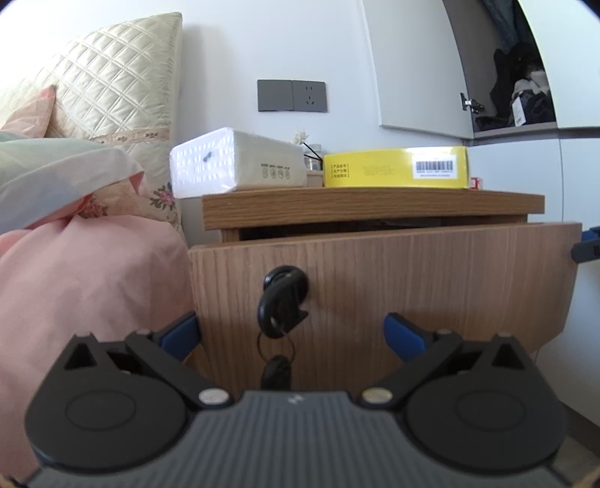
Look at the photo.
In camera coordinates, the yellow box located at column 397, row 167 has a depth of twenty-five centimetres.
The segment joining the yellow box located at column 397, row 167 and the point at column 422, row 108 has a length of fifty-six centimetres.
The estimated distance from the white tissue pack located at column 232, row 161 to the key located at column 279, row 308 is fifteen centimetres.
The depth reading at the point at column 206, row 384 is six centimetres.
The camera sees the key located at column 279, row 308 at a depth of twelve centimetres.
